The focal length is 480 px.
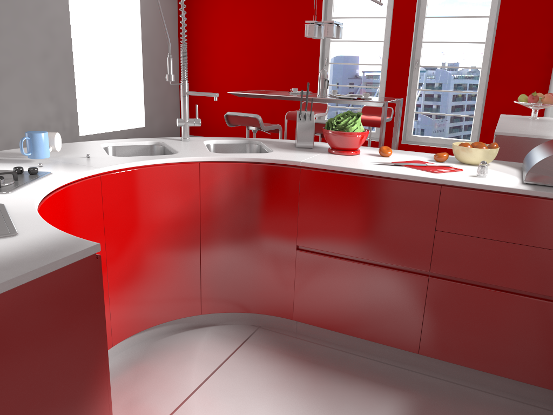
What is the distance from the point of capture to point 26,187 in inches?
60.1

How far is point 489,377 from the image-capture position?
6.68ft

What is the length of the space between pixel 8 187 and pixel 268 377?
1.26 meters

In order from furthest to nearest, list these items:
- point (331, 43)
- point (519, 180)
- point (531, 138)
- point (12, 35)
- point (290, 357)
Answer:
point (331, 43)
point (12, 35)
point (531, 138)
point (290, 357)
point (519, 180)

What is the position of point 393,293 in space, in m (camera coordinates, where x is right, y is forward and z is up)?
(0.51, 2.08, -0.37)

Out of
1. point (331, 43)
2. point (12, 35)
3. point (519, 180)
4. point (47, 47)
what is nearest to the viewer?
point (519, 180)

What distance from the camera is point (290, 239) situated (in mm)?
2234

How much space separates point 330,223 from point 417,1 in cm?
519

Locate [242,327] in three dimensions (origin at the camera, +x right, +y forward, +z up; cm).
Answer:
(-17, 243, -61)

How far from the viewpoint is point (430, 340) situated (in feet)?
6.75

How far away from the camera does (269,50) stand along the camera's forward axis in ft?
23.8

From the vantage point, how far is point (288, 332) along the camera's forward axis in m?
2.41

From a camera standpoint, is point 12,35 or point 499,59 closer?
point 12,35

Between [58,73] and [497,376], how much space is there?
583 cm

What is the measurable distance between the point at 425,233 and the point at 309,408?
0.83 meters

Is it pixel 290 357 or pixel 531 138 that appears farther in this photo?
pixel 531 138

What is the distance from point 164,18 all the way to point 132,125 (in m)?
1.75

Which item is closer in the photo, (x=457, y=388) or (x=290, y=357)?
(x=457, y=388)

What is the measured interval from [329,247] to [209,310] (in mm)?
688

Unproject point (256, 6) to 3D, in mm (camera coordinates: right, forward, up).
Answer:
(-304, 7179, 3016)

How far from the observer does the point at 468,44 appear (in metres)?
6.19

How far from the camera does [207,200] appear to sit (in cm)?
220

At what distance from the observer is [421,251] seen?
77.9 inches
